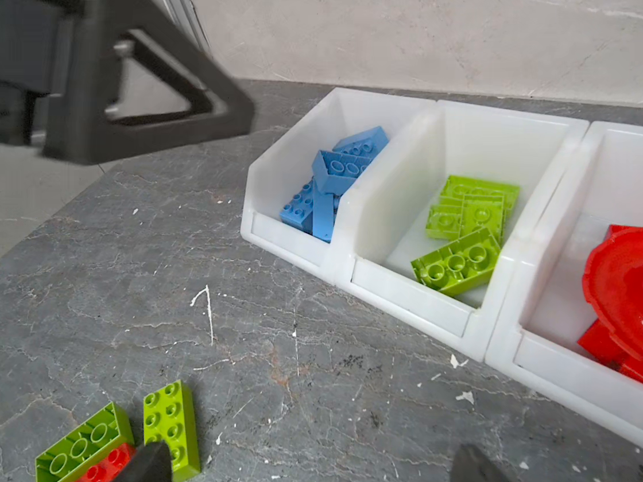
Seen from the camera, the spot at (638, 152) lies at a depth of 27.4 centimetres.
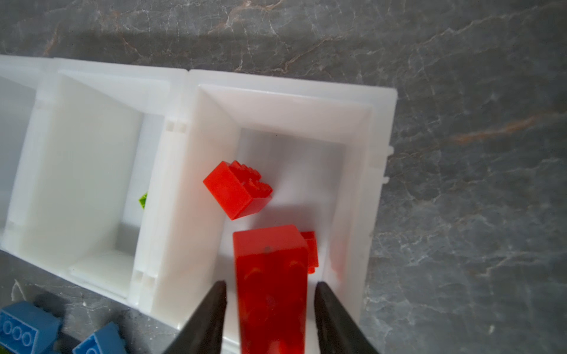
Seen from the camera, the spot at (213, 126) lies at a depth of 14.1 centimetres.
